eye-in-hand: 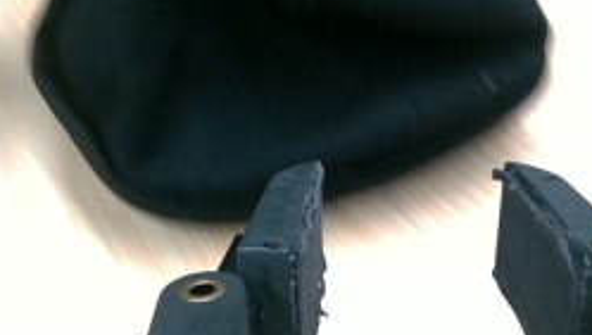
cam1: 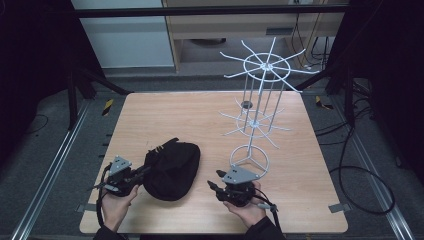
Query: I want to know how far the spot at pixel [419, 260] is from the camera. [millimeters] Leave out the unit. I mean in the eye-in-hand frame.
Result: 206
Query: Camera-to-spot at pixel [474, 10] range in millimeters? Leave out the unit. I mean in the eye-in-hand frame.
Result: 223
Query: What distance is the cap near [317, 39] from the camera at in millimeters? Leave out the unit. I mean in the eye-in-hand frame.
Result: 233
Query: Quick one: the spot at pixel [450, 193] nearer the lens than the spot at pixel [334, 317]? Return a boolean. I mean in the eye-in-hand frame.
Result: False
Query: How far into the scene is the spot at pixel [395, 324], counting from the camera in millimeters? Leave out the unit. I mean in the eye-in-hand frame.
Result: 188
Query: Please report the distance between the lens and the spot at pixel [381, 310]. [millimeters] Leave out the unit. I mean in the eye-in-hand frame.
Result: 192
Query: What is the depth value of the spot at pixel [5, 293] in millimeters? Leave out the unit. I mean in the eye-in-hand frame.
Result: 214
